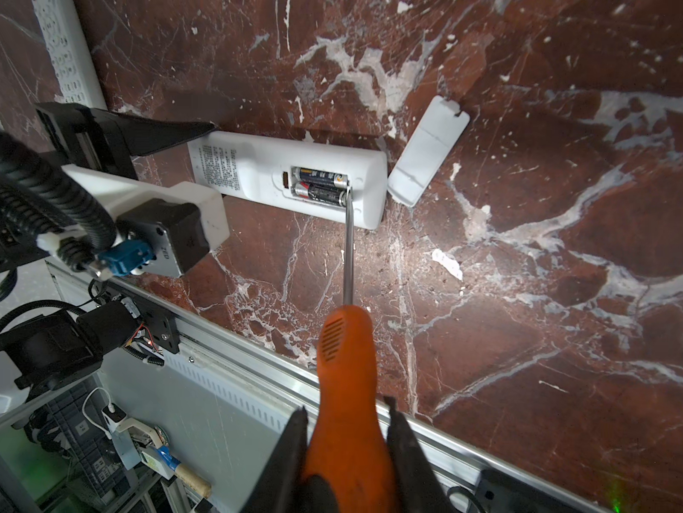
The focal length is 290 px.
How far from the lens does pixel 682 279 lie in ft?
0.478

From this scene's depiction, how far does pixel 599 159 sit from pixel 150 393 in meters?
0.731

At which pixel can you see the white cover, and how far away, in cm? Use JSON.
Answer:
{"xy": [427, 150], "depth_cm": 17.9}

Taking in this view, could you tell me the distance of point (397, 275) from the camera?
22.3 cm

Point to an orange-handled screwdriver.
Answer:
(344, 355)

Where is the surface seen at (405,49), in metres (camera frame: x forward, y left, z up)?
(0.168, -0.037, 0.112)

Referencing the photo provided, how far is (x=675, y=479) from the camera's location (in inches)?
7.02

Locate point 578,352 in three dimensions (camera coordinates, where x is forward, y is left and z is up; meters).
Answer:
(0.180, -0.149, -0.057)

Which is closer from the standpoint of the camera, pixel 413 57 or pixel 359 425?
pixel 359 425

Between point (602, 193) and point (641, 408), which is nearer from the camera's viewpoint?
point (602, 193)

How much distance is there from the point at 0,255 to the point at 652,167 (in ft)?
1.135

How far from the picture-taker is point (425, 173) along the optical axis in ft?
0.606

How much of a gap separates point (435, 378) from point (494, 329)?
67 millimetres

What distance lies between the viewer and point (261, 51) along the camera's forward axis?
8.30 inches

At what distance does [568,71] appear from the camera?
5.49 inches

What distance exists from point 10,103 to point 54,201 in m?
0.546

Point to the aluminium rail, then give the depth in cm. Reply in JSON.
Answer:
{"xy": [255, 355], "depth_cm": 35.6}

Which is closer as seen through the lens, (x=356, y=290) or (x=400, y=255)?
(x=400, y=255)

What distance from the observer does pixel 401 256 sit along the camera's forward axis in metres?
0.215

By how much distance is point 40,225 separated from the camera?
13.3 cm
